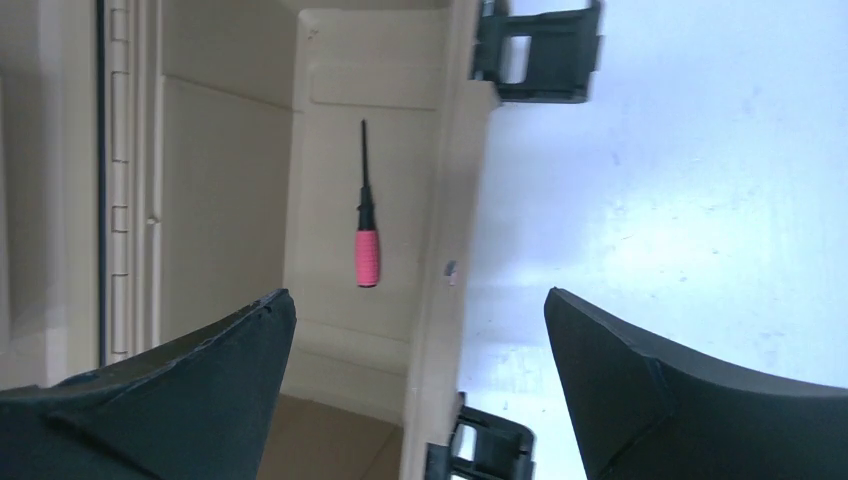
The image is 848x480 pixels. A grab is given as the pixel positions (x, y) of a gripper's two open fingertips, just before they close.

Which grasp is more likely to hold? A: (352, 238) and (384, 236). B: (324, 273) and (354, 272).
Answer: A

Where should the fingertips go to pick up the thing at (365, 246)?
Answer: [[349, 238], [387, 238]]

